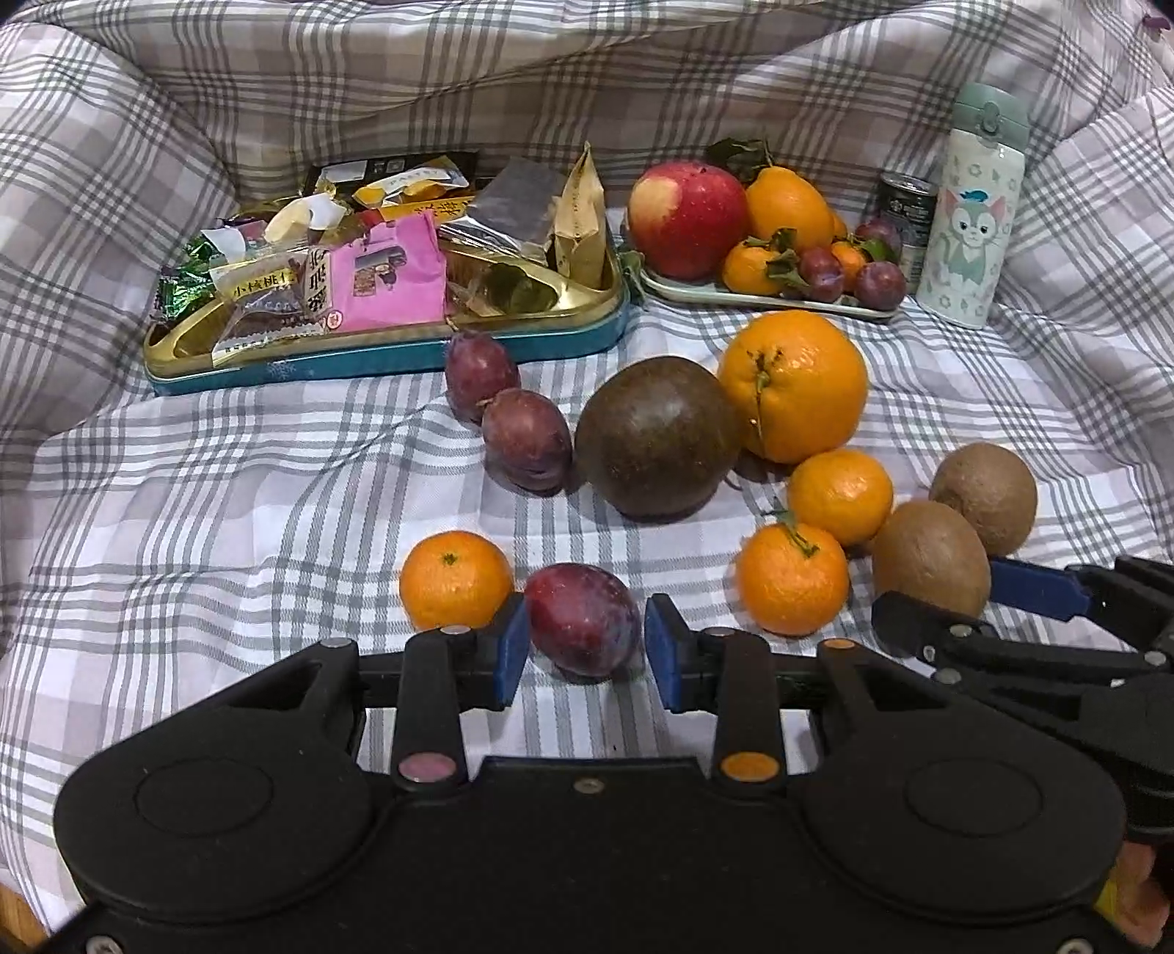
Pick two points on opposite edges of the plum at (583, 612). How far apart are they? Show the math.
Real size ≈ 3.7 cm
Edges: (575, 563), (594, 679)
Size in the image = √((594 - 575)² + (679 - 563)²) = 118 px
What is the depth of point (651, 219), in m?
0.303
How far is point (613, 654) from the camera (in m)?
0.159
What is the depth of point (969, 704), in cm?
6.4
